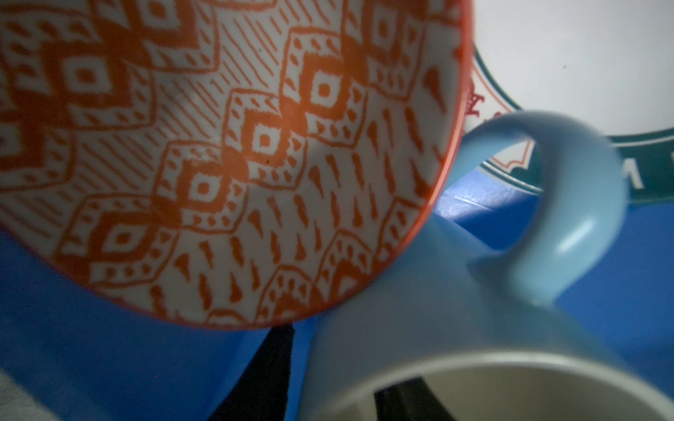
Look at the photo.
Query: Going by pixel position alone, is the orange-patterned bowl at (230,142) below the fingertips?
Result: No.
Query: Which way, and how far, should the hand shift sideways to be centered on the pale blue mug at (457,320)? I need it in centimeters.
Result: Right 2.5 centimeters.
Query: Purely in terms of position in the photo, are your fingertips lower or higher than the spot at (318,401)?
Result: Higher.
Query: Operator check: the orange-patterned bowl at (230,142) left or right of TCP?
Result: Left.
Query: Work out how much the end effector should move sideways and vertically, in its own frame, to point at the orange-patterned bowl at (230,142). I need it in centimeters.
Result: Left 4.0 centimeters and up 6.3 centimeters.
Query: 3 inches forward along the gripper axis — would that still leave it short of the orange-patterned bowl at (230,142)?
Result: No.
